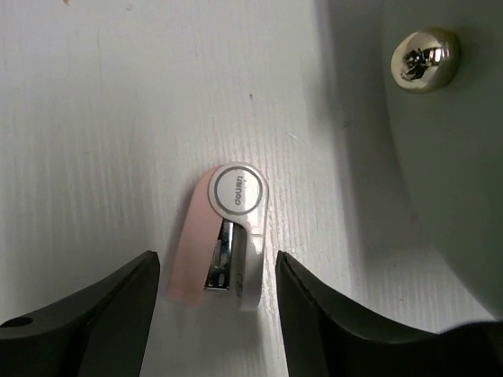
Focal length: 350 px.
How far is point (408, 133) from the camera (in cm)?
15.2
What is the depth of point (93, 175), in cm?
16.8
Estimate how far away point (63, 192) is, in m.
0.166
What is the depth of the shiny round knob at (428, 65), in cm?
12.8
